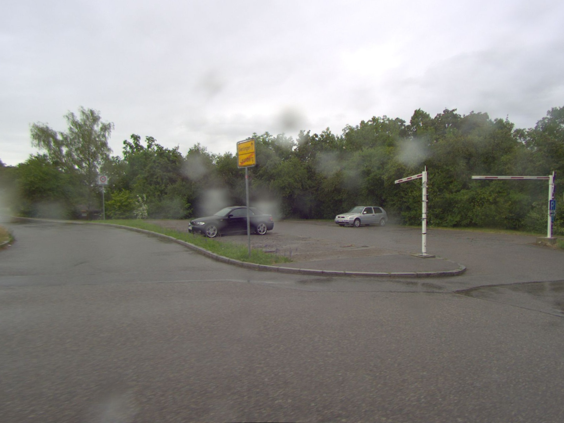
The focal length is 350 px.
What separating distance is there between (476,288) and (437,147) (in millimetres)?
20688

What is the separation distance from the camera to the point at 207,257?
9.29 meters

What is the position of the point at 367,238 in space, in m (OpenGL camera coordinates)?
(3.61, -1.08, -14.83)

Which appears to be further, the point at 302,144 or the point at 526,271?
the point at 302,144

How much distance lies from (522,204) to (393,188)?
805cm

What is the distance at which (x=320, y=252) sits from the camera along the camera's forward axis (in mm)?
10474

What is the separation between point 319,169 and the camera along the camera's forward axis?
114 feet

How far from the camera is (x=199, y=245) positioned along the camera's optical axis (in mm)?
10408

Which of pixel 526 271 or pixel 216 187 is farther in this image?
pixel 216 187

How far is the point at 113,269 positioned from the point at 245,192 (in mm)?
27736

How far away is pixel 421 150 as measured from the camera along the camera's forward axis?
27.8 metres

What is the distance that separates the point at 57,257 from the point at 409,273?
8.27 metres

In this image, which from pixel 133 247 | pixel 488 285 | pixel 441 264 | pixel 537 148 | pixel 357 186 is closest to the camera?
pixel 488 285

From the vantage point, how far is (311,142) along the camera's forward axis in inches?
1404

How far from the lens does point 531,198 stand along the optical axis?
1982 cm

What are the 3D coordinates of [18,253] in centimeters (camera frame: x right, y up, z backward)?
(-673, -103, -856)

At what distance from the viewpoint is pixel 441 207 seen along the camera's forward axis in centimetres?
2454

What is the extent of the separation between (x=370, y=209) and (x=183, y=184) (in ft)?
65.2

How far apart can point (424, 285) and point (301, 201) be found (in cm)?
3169

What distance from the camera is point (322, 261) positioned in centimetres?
843

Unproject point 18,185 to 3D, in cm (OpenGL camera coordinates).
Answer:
(-2467, 233, -3149)

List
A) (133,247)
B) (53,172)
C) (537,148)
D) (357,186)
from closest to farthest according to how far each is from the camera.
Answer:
1. (133,247)
2. (537,148)
3. (357,186)
4. (53,172)

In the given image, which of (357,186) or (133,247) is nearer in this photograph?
(133,247)
